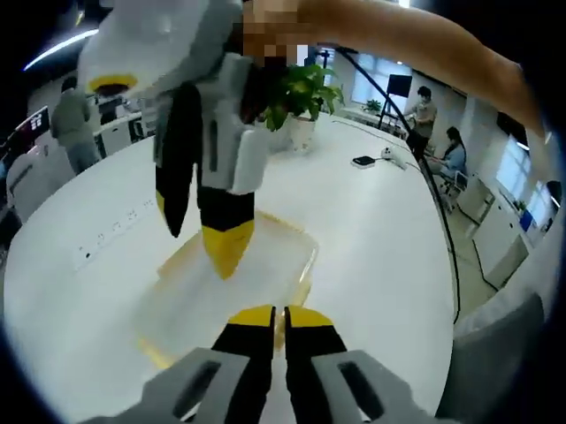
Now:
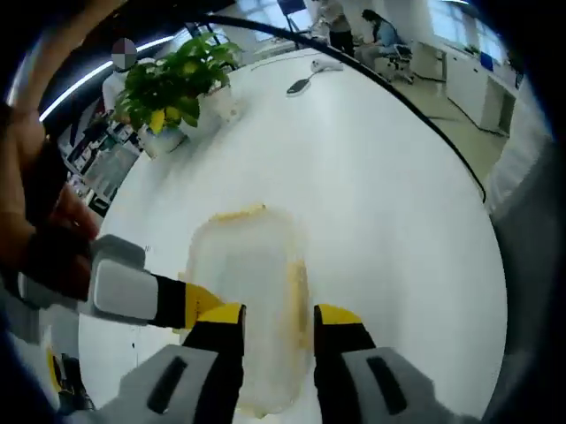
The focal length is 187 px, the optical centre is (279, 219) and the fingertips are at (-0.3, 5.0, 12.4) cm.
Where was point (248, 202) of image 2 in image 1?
[292, 220]
